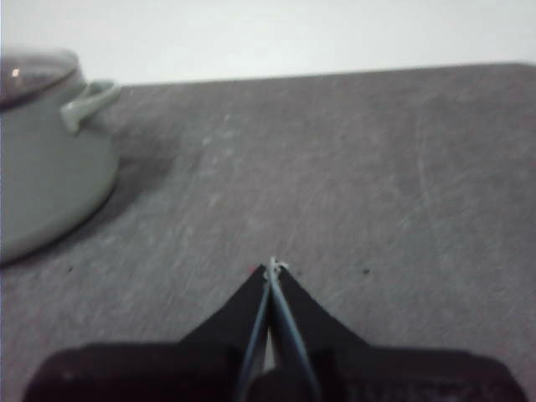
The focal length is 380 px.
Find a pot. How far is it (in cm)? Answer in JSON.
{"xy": [60, 163], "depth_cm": 32.5}
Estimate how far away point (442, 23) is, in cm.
65.4
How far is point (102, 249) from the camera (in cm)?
34.9
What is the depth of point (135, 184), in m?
0.44
